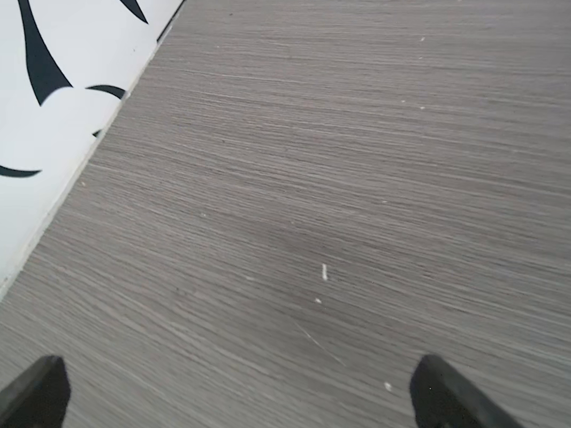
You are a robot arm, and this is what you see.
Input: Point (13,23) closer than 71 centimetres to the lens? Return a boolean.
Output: true
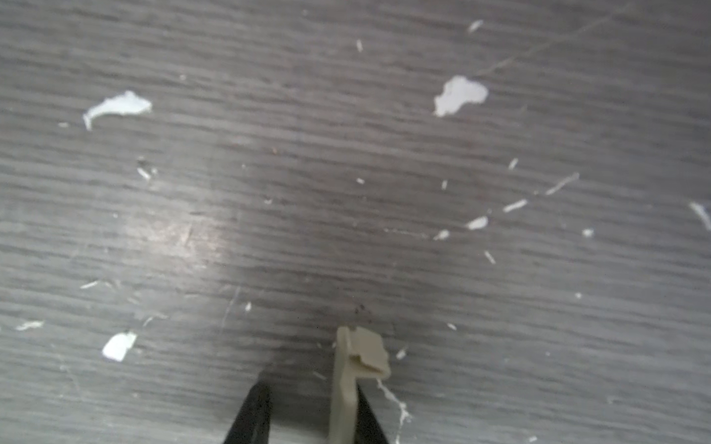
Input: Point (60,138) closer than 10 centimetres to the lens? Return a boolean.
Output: true
